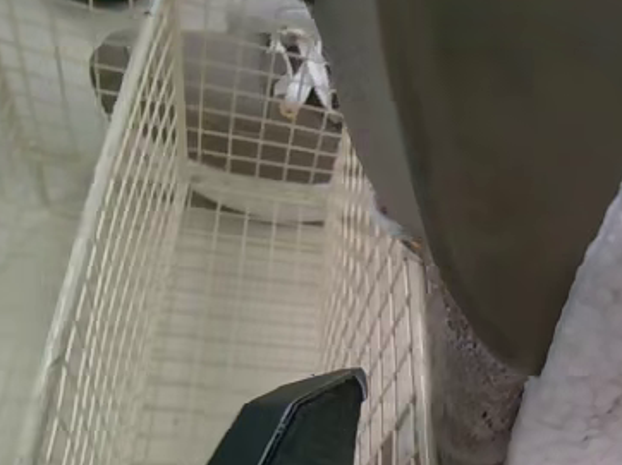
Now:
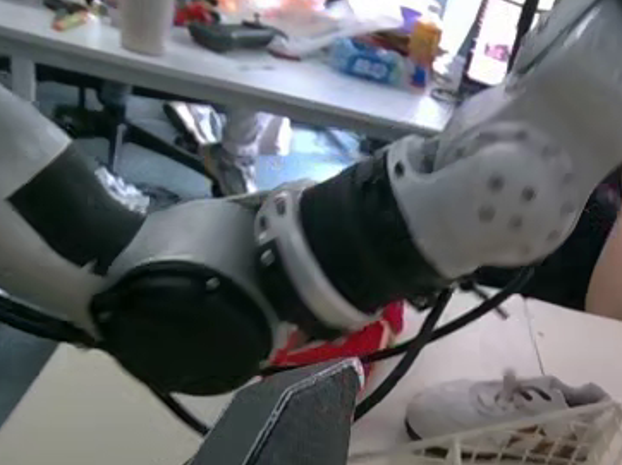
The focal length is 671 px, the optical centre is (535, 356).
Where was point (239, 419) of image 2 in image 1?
on the gripper
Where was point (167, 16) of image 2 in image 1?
out of view
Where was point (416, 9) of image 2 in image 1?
out of view
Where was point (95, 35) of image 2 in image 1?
out of view
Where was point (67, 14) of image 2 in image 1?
out of view
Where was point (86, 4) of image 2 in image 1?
out of view
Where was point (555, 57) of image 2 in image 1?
out of view
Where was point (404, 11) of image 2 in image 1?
out of view
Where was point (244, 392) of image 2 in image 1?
on the gripper
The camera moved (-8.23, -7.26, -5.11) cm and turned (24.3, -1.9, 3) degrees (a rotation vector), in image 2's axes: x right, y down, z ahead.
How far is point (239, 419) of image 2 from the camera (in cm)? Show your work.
Match in image 1: it moves with the camera, so can't triangulate
Depth by eye ≈ 7.5 cm
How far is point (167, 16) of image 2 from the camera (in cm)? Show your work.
Match in image 1: out of view, so can't triangulate
Depth by eye ≈ 98.7 cm
